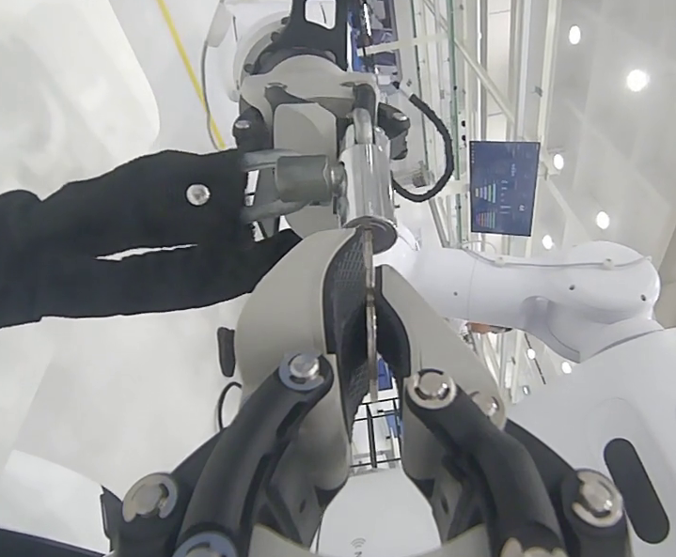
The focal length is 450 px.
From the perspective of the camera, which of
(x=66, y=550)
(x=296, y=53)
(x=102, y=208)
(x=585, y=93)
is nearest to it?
(x=102, y=208)

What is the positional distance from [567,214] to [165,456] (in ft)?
16.07

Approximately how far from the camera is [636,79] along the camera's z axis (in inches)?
159.65

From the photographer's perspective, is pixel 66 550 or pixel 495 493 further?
pixel 66 550

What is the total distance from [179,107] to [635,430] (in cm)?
298.1

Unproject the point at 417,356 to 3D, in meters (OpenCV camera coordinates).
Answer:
(0.018, 0.017, 0.098)

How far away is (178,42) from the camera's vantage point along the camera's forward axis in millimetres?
2847

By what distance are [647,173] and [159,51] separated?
4.58 metres

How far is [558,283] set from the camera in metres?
0.49

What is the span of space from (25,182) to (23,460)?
692 mm

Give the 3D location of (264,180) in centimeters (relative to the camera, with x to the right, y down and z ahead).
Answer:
(-2.7, -3.6, 16.6)

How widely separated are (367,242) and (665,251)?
5.54 meters

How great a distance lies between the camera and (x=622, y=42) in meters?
4.02

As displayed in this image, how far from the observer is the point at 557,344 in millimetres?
526

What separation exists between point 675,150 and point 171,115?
441.3 centimetres

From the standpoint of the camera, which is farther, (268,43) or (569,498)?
(268,43)

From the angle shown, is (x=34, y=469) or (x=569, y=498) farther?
(x=34, y=469)

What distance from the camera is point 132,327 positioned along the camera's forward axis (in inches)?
67.30

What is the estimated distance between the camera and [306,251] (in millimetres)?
115

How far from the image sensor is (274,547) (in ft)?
0.22

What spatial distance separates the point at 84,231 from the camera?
0.17 meters

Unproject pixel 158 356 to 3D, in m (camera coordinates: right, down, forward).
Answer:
(-0.720, 0.314, 1.854)

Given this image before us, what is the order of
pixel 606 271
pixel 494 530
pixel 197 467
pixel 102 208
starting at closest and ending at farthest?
pixel 494 530
pixel 197 467
pixel 102 208
pixel 606 271
